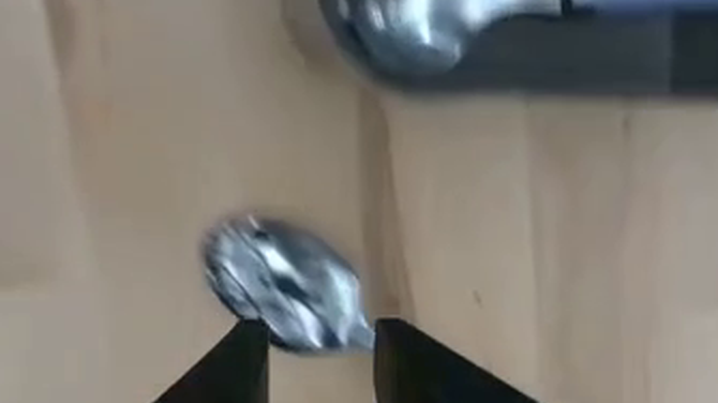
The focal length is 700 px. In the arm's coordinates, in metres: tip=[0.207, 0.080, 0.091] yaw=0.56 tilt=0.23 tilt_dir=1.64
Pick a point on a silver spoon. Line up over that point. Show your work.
Silver spoon: pixel (277, 273)
Going straight down, the gripper lands at: (262, 233)
Offset right in the image ≈ 0.004 m
Offset up in the image ≈ -0.011 m
Image right, in the arm's axes = (cos(yaw), sin(yaw)) = (cos(0.56), sin(0.56)) = (0.847, 0.531)
Image up, in the arm's axes = (-sin(yaw), cos(yaw)) = (-0.531, 0.847)
Move = offset right × image right + offset up × image up = 0.004 × (0.847, 0.531) + (-0.011) × (-0.531, 0.847) = (0.009, -0.007) m
Goal = tip + move = (0.207, 0.080) + (0.009, -0.007) = (0.216, 0.073) m
Length of the move = √(0.009² + (-0.007)²) = 0.011 m
Already lined up (within 0.02 m)? 0.011 < 0.02, so yes
